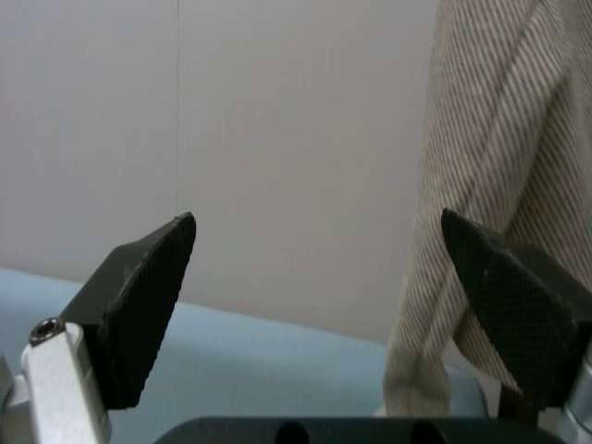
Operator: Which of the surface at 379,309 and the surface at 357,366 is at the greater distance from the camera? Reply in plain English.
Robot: Comparing how far the surface at 379,309 and the surface at 357,366 are from the camera, the farther is the surface at 379,309.
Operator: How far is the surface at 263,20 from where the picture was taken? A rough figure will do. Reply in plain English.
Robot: The surface at 263,20 has a depth from the camera of 63 centimetres.
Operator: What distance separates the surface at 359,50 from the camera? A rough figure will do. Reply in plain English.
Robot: The camera sees the surface at 359,50 at a depth of 60 centimetres.
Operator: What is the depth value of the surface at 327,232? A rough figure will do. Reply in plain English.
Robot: Seen from the camera, the surface at 327,232 lies at a depth of 65 centimetres.
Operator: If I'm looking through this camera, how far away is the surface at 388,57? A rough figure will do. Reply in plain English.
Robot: In this image, the depth of the surface at 388,57 is roughly 59 centimetres.
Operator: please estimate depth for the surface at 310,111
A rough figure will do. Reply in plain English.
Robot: Relative to the camera, the surface at 310,111 sits at a depth of 64 centimetres.
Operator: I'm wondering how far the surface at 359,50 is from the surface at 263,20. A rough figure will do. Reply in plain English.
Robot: The distance of the surface at 263,20 from the surface at 359,50 is about 21 centimetres.
